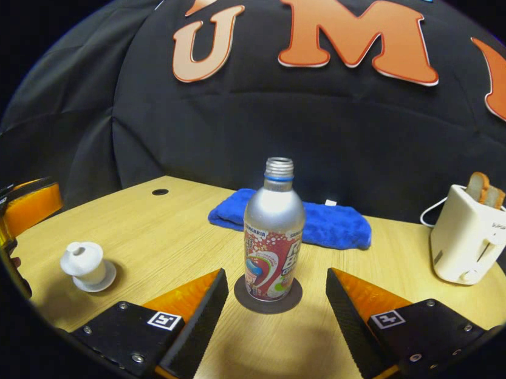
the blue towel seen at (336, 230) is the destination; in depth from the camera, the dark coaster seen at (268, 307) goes farther
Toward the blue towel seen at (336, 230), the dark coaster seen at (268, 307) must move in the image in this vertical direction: up.
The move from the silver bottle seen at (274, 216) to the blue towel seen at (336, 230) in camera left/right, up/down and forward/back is 0.12 m to the right, 0.06 m down and 0.20 m forward.
